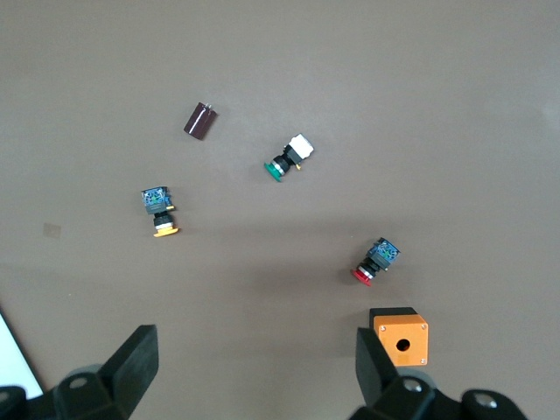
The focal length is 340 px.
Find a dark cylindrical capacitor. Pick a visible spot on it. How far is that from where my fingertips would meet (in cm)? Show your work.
Where the fingertips would meet: pixel (259, 334), depth ≈ 16.4 cm
Dark cylindrical capacitor: pixel (199, 122), depth ≈ 52.6 cm
Ahead = object depth − fingertip depth = 52.6 − 16.4 = 36.2 cm
Right of the fingertips ≈ -11.9 cm
Down from the fingertips ≈ -19.7 cm
Distance = √(ahead² + right² + down²) = √(36.2² + (-11.9)² + (-19.7)²) = 42.9 cm
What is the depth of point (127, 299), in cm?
59.1
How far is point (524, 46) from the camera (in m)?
0.525
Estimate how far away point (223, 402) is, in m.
0.615
